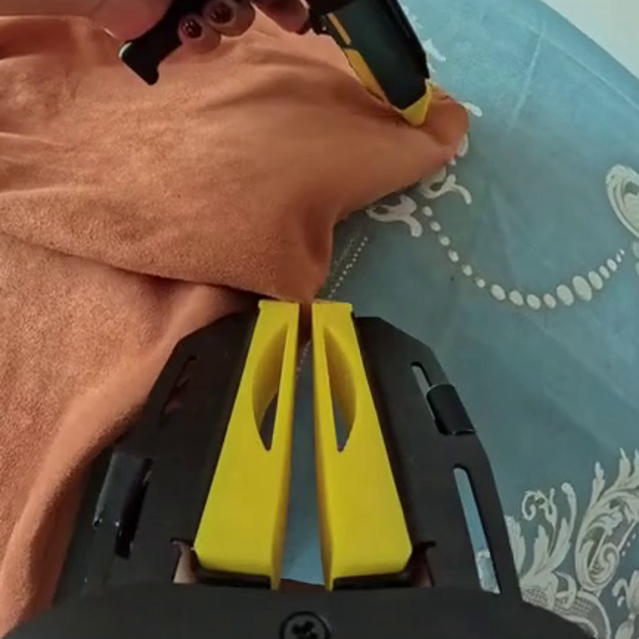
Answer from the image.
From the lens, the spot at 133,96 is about 23.6 centimetres away.
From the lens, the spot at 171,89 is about 24.1 centimetres away.
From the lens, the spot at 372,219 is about 25.6 centimetres away.
